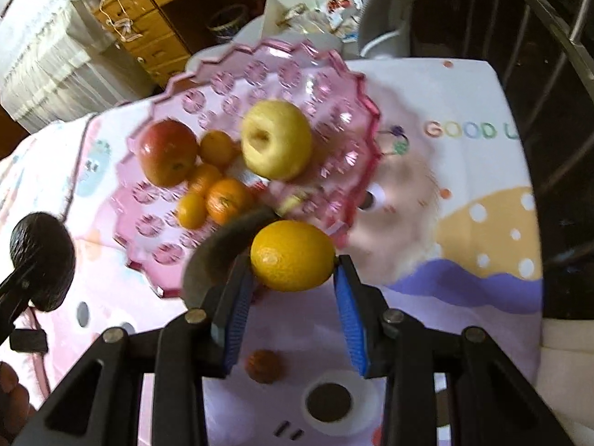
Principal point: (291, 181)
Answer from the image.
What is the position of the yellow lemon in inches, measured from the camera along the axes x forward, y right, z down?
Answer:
4.2, 0.0, 1.0
